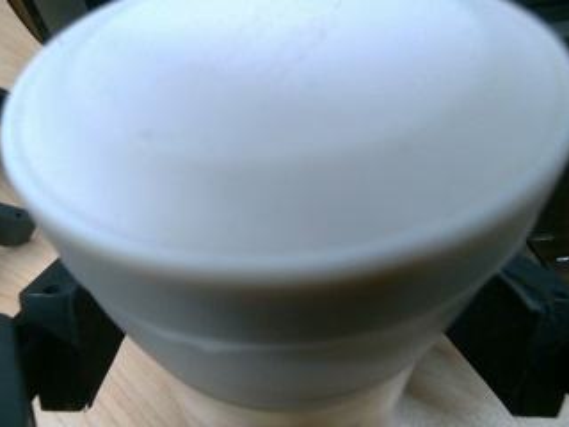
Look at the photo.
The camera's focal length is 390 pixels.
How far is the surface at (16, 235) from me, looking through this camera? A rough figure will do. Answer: 15 centimeters.
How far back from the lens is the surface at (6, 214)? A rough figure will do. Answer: 14 centimeters.
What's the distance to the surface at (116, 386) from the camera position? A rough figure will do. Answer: 12 centimeters.
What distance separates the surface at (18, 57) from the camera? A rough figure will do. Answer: 31 centimeters.
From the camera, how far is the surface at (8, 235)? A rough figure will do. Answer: 14 centimeters.
